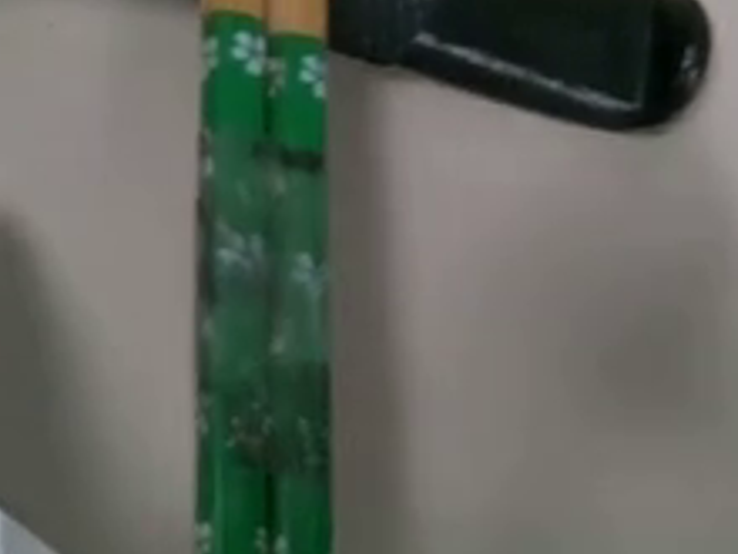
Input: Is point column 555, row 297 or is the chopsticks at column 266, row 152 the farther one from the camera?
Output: Point column 555, row 297 is more distant.
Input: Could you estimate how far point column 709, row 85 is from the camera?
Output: Somewhere near 154 millimetres.
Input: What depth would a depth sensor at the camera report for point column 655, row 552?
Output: 146 millimetres.
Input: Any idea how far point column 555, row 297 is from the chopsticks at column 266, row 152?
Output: Roughly 50 millimetres in a straight line.
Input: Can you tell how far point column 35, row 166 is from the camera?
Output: It's roughly 141 millimetres from the lens.
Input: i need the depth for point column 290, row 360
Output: It's 113 millimetres away.
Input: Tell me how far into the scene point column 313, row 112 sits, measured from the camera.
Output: It's roughly 122 millimetres from the lens.
